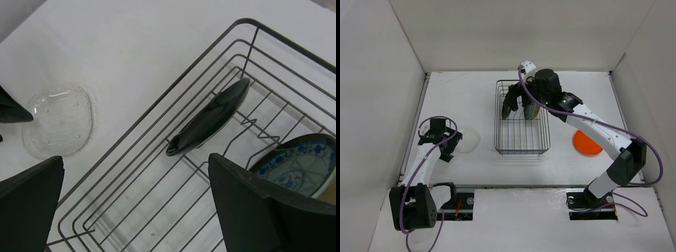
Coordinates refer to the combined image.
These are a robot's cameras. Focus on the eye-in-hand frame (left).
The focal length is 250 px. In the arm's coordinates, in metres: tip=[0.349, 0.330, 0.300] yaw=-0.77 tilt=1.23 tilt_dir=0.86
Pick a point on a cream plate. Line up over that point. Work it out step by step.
Cream plate: at (334, 192)
Where the gripper would land: (171, 197)
Error right in the image ≈ 0.166 m
Error up in the image ≈ -0.012 m
Image right, in the arm's axes = (cos(yaw), sin(yaw)) = (cos(-0.77), sin(-0.77)) = (0.718, -0.696)
Image up, in the arm's axes = (-sin(yaw), cos(yaw)) = (0.696, 0.718)
Move = error right × image right + error up × image up = 0.166 × (0.718, -0.696) + (-0.012) × (0.696, 0.718) = (0.111, -0.124) m
Goal = tip + move = (0.349, 0.330) + (0.111, -0.124) = (0.460, 0.206) m
Length of the move = √(0.111² + (-0.124)²) = 0.166 m
Lined up before the move (within 0.02 m)? 0.166 ≥ 0.02, so no
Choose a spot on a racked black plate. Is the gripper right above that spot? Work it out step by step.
Racked black plate: at (209, 118)
Where the gripper would land: (171, 197)
Error right in the image ≈ 0.060 m
Error up in the image ≈ 0.082 m
Image right, in the arm's axes = (cos(yaw), sin(yaw)) = (cos(-0.77), sin(-0.77)) = (0.718, -0.696)
Image up, in the arm's axes = (-sin(yaw), cos(yaw)) = (0.696, 0.718)
Move = error right × image right + error up × image up = 0.060 × (0.718, -0.696) + 0.082 × (0.696, 0.718) = (0.100, 0.017) m
Goal = tip + move = (0.349, 0.330) + (0.100, 0.017) = (0.449, 0.347) m
Length of the move = √(0.100² + 0.017²) = 0.101 m
Lined up (within 0.02 m)? 0.101 ≥ 0.02, so no
